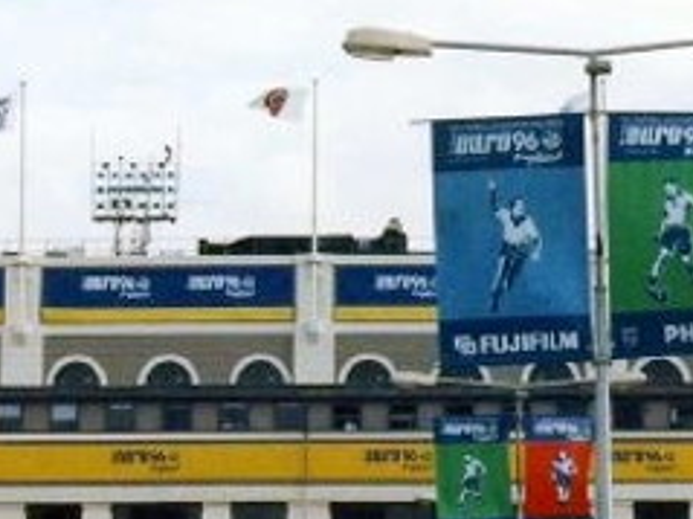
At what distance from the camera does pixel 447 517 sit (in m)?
42.1

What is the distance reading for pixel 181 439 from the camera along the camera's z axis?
76636 mm

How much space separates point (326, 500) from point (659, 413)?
7.74 meters

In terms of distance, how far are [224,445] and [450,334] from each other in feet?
171

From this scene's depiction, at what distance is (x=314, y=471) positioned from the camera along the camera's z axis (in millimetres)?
76479

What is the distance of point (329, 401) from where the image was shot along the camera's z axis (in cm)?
7683

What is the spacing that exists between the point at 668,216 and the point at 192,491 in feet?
173

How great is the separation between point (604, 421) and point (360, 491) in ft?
169

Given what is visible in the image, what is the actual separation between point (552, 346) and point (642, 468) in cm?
5241

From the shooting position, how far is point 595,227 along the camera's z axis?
81.4 feet

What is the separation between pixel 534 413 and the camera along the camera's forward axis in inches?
2987

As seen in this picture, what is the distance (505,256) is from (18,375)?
56440 mm

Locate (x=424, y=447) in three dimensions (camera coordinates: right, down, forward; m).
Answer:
(1.74, 4.19, 76.21)

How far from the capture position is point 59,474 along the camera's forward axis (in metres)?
76.7

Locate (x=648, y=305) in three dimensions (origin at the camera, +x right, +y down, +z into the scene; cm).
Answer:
(212, 33, 2410)

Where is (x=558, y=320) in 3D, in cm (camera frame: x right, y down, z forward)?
(151, 43, 2437)

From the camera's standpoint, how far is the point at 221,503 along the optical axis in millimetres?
76366

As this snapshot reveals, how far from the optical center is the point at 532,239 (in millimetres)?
24407
